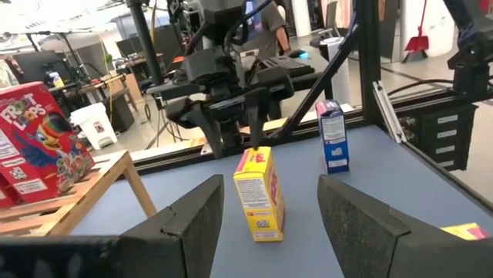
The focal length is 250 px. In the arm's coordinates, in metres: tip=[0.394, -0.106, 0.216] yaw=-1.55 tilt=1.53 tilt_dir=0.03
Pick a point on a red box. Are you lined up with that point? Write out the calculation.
Red box: at (45, 159)
Going straight down, the gripper lands: below the image
Error right in the image ≈ -0.245 m
Error up in the image ≈ 0.150 m
Image right, in the arm's axes = (cos(yaw), sin(yaw)) = (cos(-1.55), sin(-1.55)) = (0.021, -1.000)
Image up, in the arm's axes = (-sin(yaw), cos(yaw)) = (1.000, 0.021)
Move = error right × image right + error up × image up = -0.245 × (0.021, -1.000) + 0.150 × (1.000, 0.021) = (0.145, 0.248) m
Target = tip + move = (0.394, -0.106) + (0.145, 0.248) = (0.539, 0.142) m
Distance to move = √(0.145² + 0.248²) = 0.287 m
Lined up (within 0.02 m)? 0.287 ≥ 0.02, so no
